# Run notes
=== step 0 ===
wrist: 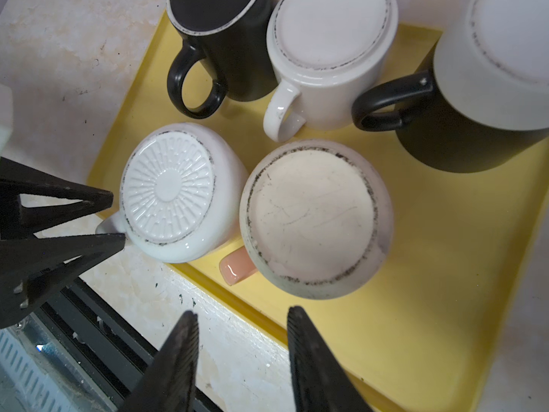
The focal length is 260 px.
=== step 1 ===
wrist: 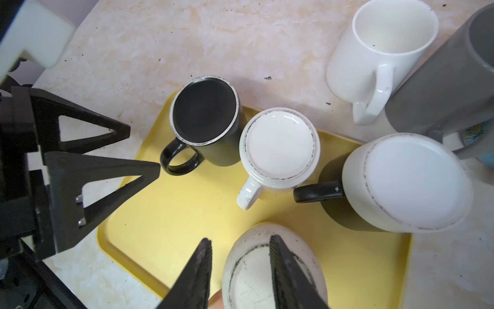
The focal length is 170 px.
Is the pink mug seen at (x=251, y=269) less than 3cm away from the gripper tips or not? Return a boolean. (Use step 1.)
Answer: false
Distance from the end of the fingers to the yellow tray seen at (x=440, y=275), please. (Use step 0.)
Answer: roughly 17.2cm
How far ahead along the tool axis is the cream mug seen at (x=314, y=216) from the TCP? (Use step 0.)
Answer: roughly 4.8cm
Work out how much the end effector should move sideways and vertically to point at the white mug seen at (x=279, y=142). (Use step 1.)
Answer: right: 4.3cm, up: 1.2cm
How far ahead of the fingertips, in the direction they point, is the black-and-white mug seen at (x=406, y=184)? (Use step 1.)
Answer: roughly 3.8cm
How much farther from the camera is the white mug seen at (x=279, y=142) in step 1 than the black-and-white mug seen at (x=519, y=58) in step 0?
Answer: 6.8cm
